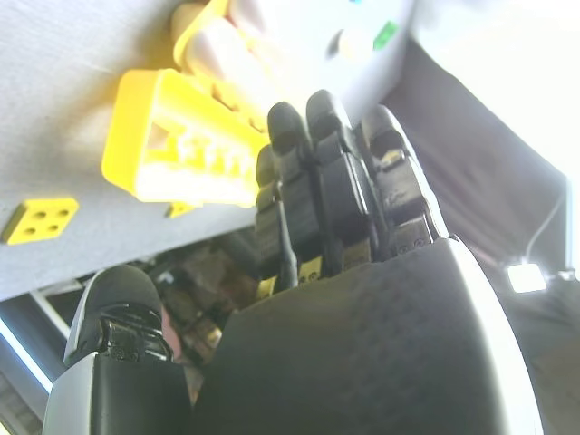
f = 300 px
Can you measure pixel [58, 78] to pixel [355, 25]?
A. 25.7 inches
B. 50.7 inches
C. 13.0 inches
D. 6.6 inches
C
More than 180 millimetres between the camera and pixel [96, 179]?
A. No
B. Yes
B
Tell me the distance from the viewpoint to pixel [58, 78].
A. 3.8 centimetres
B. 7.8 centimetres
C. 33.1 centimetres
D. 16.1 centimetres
D
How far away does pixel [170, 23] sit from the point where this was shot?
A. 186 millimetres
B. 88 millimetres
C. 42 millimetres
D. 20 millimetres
A
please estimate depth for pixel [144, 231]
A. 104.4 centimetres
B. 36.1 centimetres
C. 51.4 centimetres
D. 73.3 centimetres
B
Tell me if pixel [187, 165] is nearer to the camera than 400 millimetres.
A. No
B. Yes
B
